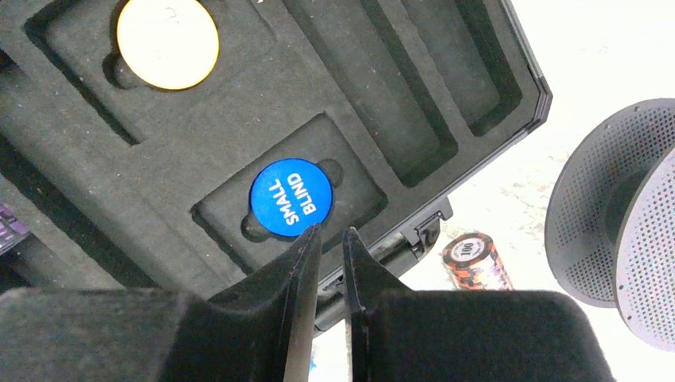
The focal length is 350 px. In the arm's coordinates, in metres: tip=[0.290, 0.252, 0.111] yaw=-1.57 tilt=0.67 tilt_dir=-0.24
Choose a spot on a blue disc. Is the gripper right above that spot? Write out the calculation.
Blue disc: at (290, 197)
Going straight down, the gripper lands at: (316, 199)
Gap right in the image: about -0.015 m
Gap up in the image: about 0.002 m
Image right, in the arm's axes = (cos(yaw), sin(yaw)) = (cos(-1.57), sin(-1.57)) = (0.001, -1.000)
Image up, in the arm's axes = (-sin(yaw), cos(yaw)) = (1.000, 0.001)
Move = gap right * image right + gap up * image up = -0.015 * (0.001, -1.000) + 0.002 * (1.000, 0.001) = (0.002, 0.015) m
Goal = tip + move = (0.290, 0.252) + (0.002, 0.015) = (0.292, 0.267) m
Distance to move = sqrt(0.002^2 + 0.015^2) = 0.015 m
Lined up (within 0.02 m)? 0.015 < 0.02, so yes
